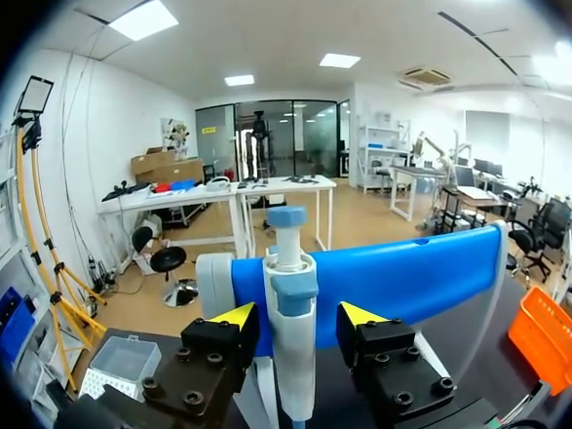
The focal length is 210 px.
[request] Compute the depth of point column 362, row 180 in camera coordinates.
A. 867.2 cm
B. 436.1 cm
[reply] B. 436.1 cm
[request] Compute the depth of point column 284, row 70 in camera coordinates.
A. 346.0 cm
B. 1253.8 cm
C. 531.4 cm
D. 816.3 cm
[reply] A. 346.0 cm
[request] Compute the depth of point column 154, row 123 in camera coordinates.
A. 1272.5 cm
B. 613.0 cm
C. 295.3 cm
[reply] C. 295.3 cm
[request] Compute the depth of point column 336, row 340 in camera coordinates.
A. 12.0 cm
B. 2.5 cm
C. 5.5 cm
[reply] A. 12.0 cm
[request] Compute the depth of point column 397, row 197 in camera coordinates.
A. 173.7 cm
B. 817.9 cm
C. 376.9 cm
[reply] C. 376.9 cm
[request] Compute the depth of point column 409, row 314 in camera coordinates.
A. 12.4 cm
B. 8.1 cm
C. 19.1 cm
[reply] A. 12.4 cm
